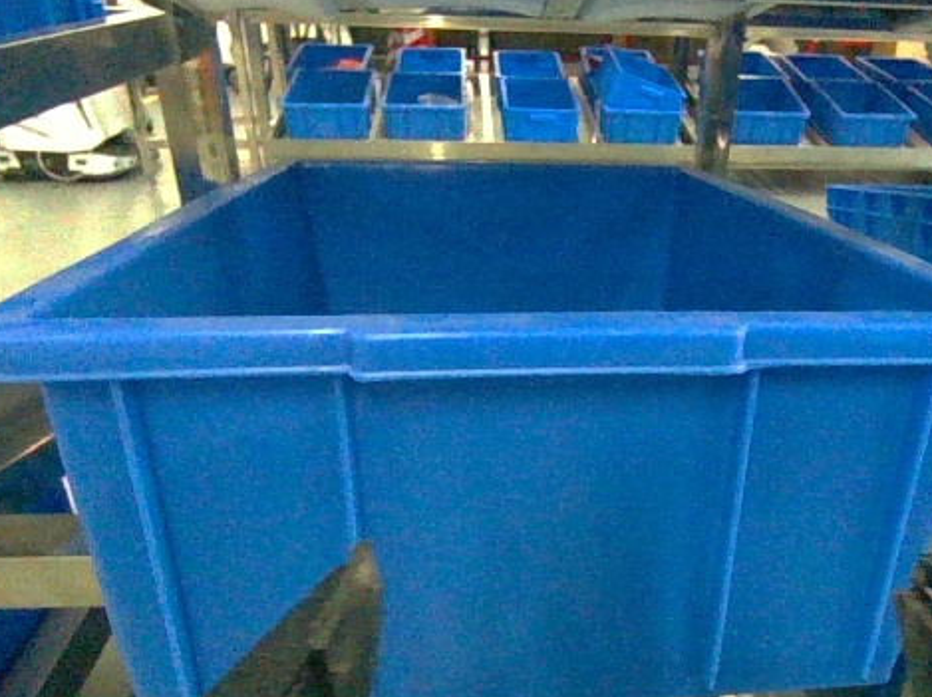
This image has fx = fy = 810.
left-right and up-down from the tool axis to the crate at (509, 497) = Left by 1.1 inches; down by 3.7 inches
